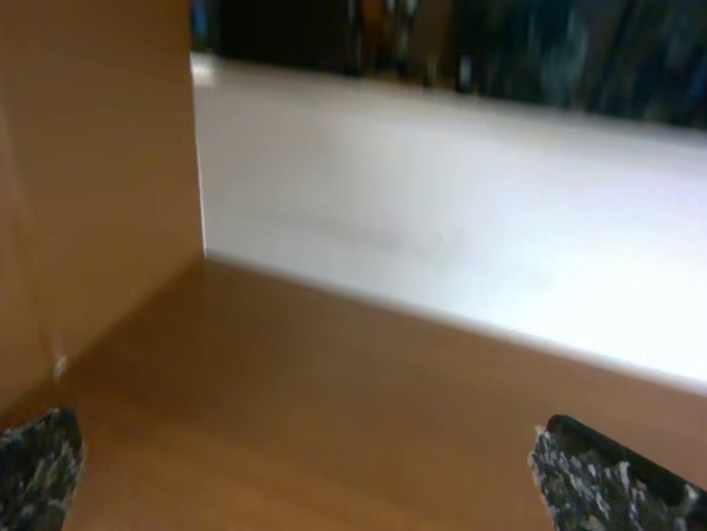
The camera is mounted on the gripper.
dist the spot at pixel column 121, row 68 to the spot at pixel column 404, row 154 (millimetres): 458
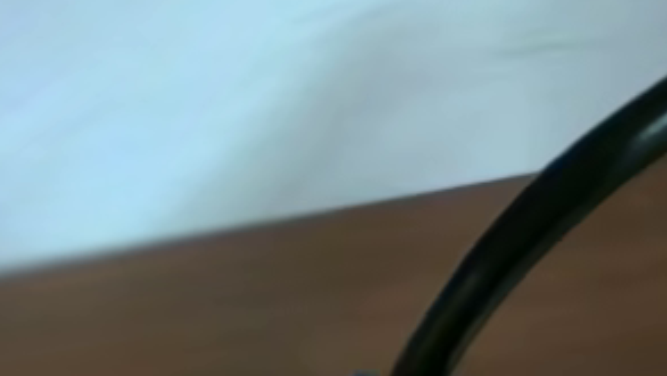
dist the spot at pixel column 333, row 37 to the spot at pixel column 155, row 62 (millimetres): 133
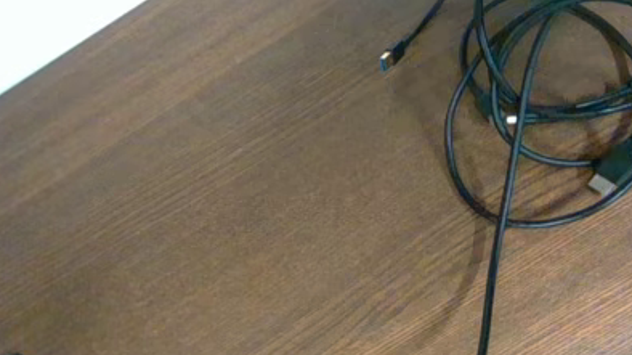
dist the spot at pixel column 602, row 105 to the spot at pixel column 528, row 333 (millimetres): 181
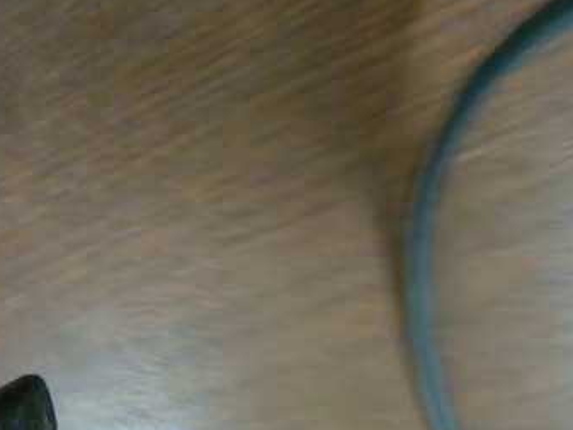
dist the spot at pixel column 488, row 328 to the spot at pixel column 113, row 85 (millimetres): 116
